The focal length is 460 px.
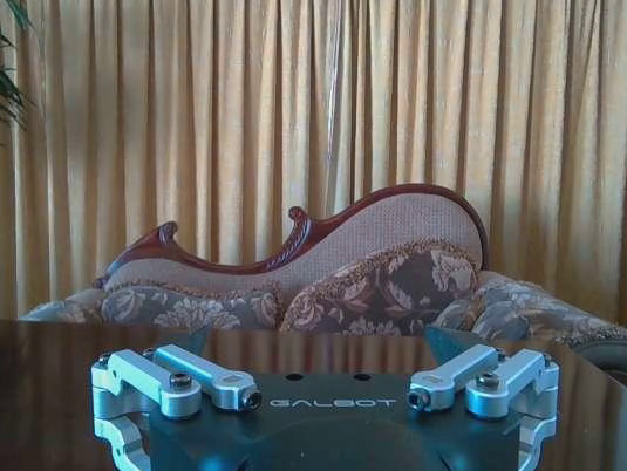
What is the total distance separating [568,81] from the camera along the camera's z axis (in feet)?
7.988

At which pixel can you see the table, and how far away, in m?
[32,402], 0.529 m

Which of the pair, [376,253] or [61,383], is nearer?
[61,383]

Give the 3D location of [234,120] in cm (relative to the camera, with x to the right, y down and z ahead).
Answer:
(-42.3, -62.4, 244.8)

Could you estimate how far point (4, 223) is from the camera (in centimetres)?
252.7

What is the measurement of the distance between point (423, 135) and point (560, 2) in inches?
38.34

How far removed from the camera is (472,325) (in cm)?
134.6

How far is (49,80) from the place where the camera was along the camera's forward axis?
2.446 m

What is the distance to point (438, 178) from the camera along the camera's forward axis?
249.2 centimetres

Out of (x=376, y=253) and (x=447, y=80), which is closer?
(x=376, y=253)

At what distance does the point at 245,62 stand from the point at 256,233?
3.032 ft

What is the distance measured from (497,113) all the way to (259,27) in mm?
1347

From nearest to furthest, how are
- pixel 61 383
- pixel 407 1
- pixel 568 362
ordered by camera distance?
pixel 61 383
pixel 568 362
pixel 407 1

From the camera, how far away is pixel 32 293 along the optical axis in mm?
2549

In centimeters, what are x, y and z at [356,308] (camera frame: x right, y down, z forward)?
(15.7, 26.7, 169.1)

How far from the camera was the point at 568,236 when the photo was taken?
2.525 metres

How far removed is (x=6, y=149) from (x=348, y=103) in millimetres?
1921

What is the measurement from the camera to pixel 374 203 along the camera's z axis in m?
1.964
